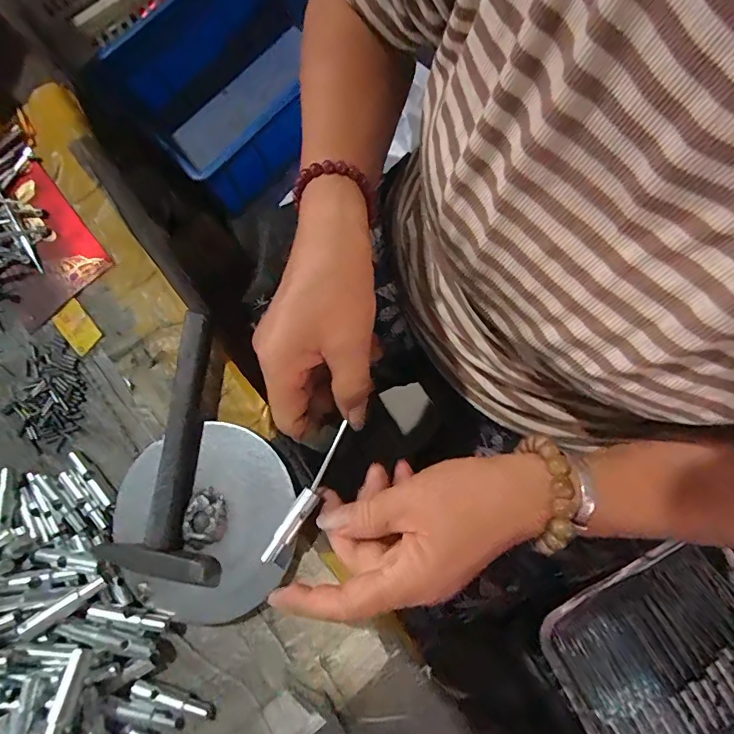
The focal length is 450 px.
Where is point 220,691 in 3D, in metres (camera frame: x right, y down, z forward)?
(-0.093, 0.207, 0.291)

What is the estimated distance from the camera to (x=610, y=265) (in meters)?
0.229

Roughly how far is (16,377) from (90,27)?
84.1cm

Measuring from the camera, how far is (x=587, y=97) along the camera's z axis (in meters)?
0.194

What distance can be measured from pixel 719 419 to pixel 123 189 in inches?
17.88

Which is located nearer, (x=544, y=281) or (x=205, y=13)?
(x=544, y=281)

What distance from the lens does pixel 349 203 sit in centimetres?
26.9

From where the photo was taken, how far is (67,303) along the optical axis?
35.8 centimetres

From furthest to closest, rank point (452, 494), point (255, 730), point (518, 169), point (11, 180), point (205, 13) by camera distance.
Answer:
point (205, 13)
point (11, 180)
point (255, 730)
point (452, 494)
point (518, 169)

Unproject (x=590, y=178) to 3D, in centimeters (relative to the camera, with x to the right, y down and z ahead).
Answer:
(10.7, -9.1, 21.7)

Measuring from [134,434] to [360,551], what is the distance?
18.4 centimetres

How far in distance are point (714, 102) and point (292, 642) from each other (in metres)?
0.344

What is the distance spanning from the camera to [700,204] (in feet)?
0.621

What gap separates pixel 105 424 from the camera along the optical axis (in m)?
0.333

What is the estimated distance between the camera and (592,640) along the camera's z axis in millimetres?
552

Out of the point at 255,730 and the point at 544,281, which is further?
the point at 255,730

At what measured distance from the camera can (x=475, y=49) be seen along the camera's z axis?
0.766 ft

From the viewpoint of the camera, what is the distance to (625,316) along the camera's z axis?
23.3 centimetres

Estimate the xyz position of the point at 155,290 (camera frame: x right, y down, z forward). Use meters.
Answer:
(-0.162, -0.059, 0.346)

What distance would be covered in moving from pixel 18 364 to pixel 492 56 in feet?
1.282

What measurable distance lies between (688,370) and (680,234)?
2.74 inches

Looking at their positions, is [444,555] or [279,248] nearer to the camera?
[444,555]

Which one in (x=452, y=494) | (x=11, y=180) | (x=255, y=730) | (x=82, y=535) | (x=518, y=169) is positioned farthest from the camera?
(x=11, y=180)
